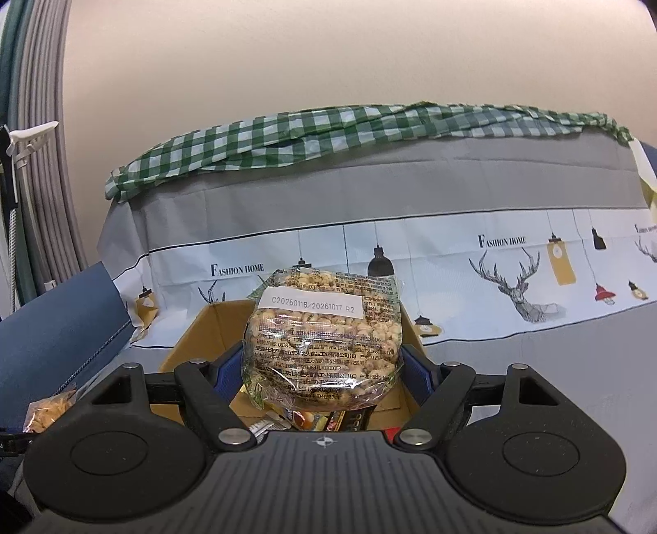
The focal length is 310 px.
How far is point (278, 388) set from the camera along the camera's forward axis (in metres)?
0.109

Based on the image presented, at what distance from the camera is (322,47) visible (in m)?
0.679

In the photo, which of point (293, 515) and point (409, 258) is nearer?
point (293, 515)

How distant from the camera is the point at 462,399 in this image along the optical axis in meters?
0.072

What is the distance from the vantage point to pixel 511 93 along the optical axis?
0.656 meters

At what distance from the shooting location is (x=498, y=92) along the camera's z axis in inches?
26.07

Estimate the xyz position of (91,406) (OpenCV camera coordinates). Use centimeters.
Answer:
(-6.1, 3.4, 5.7)

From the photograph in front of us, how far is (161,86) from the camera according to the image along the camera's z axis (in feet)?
2.383

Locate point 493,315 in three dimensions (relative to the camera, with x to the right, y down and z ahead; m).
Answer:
(0.327, 0.079, 0.531)

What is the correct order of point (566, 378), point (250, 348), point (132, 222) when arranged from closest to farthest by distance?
point (250, 348)
point (566, 378)
point (132, 222)

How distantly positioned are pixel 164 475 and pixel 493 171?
0.771m

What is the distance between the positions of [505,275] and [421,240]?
0.682 ft

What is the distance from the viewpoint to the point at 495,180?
0.620 m

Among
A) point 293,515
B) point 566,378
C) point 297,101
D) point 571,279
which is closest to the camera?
point 293,515

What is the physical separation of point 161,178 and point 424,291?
0.656 metres

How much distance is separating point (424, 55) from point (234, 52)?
1.770 ft

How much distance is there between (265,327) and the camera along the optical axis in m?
0.117

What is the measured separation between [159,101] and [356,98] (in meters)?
0.606

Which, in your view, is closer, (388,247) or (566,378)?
(566,378)

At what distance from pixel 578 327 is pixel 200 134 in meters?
0.955

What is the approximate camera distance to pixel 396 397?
35.6 cm

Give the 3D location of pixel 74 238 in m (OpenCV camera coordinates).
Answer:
(-0.959, -0.138, 0.879)
